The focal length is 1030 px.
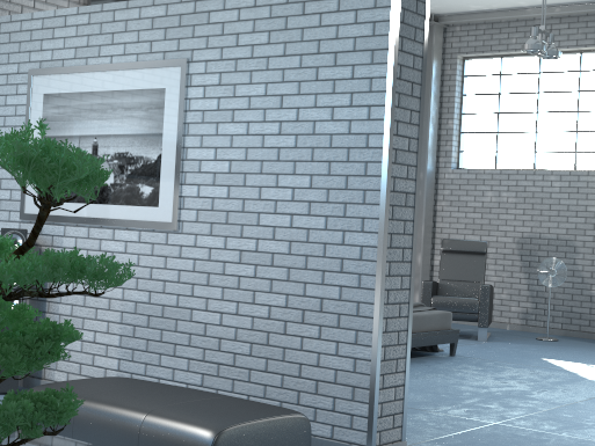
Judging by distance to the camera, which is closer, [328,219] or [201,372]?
[328,219]

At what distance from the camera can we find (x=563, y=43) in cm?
1240

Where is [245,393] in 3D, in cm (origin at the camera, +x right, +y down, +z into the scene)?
(-28, 94, 571)

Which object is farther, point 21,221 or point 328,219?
point 21,221

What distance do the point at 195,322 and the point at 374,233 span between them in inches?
53.0

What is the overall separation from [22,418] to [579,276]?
11093 millimetres

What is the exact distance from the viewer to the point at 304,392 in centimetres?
545

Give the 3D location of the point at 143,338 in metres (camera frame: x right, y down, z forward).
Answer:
(-0.92, 0.69, 6.24)

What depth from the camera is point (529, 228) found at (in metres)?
12.6

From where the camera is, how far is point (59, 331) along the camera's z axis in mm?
1954

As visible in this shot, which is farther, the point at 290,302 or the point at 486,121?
the point at 486,121

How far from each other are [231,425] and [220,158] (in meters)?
1.99

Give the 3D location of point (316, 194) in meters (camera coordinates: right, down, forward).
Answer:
(0.10, -0.15, 5.45)

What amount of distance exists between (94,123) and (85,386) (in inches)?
83.5

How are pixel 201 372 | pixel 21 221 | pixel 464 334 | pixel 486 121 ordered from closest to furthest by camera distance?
pixel 201 372, pixel 21 221, pixel 464 334, pixel 486 121

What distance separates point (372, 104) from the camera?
523 cm

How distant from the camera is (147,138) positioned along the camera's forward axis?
6256 mm

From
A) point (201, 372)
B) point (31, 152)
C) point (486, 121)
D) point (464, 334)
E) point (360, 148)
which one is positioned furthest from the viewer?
point (486, 121)

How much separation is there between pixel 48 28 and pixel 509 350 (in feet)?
19.1

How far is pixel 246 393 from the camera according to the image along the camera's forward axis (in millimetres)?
5706

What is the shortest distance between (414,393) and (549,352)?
3.46 meters

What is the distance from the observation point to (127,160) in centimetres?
637

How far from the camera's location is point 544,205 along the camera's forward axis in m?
12.5
